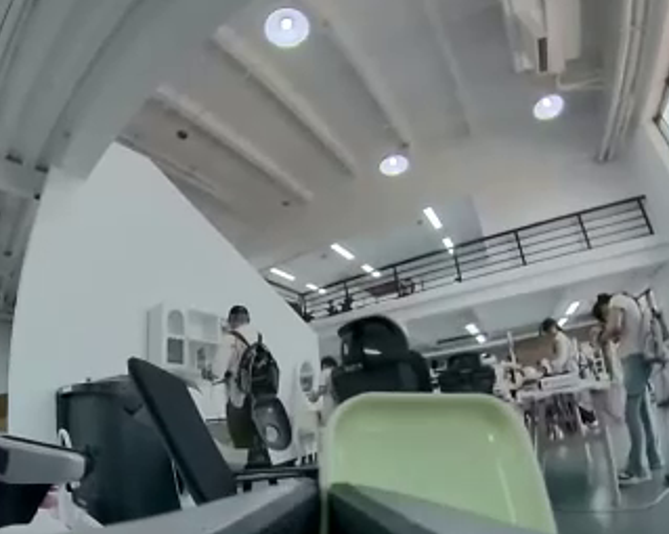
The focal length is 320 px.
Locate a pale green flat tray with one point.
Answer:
[433,451]

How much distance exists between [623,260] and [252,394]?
6.208 metres

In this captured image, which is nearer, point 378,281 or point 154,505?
point 154,505

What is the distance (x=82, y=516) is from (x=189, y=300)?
2467 mm

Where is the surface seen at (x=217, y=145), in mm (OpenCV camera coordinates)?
(-2244, -2411, 5917)

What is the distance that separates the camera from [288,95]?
5434 mm

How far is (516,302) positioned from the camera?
558.4cm

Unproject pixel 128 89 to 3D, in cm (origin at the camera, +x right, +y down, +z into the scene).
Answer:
(-96.7, -89.4, 131.3)

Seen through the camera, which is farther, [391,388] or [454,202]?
[454,202]

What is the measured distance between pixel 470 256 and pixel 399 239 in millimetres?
1668

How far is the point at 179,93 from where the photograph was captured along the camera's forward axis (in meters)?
5.012

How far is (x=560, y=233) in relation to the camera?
5.278 m

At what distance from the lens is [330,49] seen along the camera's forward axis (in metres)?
4.864

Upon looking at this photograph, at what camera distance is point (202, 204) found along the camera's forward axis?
269.94 inches

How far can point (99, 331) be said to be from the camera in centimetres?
180.2

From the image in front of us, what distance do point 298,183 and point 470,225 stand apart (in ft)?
12.885

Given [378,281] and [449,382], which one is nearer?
[449,382]

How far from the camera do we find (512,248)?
18.611 ft
